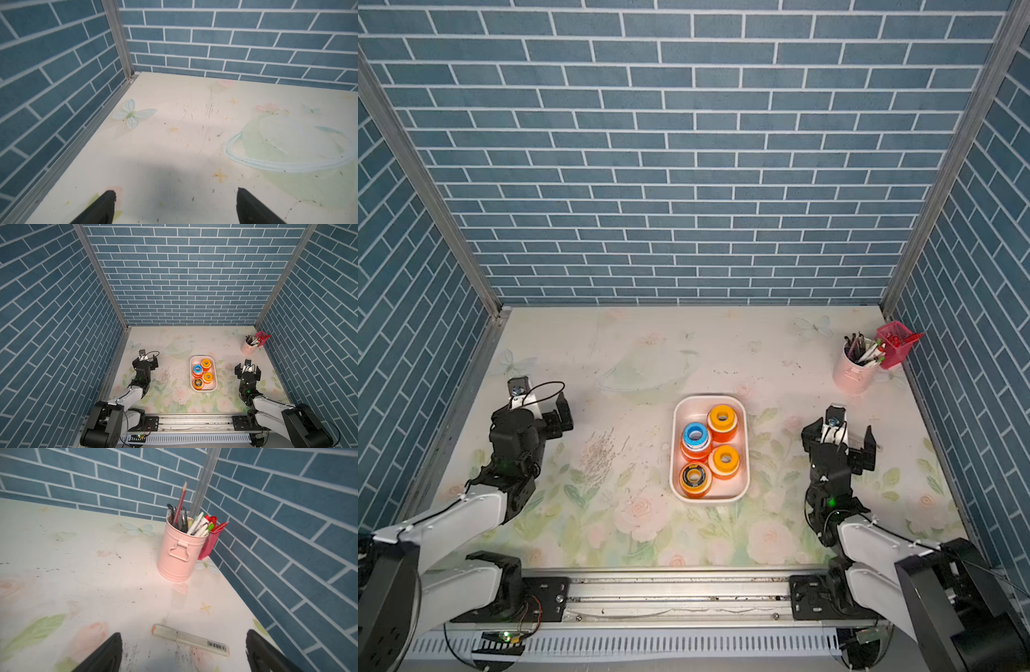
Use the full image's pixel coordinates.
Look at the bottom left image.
From the camera's point of view, which is nearer: point (x=77, y=500) or point (x=256, y=645)?
point (x=256, y=645)

The barcode at pixel (x=216, y=646) — depth in cm? Just the number.
21.2

Does point (x=114, y=638) lie beyond 20 cm of the camera?
No

Kindly provide the distance between point (x=114, y=638) and the barcode at pixel (x=216, y=646). Answer in cm. Just the number.
18.4

Find the difference in distance from the camera, point (x=219, y=548) versus point (x=89, y=558). Answer in cm. Just the number.
19.5

Tell me the distance from the viewpoint to point (x=185, y=596). Answer in cm. Just the number.
28.2

Camera-to-point (x=189, y=636) range in cm? Just the number.
21.1

